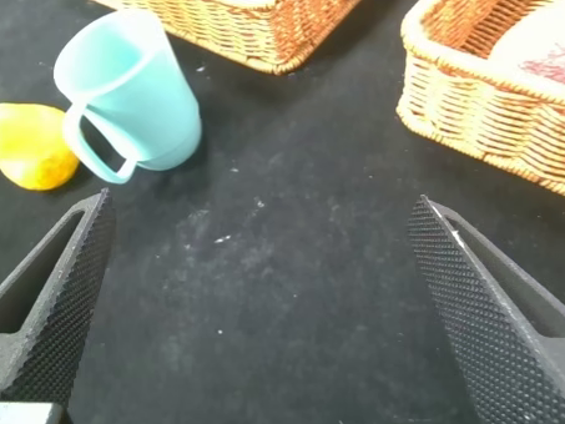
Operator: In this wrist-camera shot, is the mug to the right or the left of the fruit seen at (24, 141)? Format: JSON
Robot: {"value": "right"}
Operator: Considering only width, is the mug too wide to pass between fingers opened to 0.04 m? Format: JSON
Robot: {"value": true}
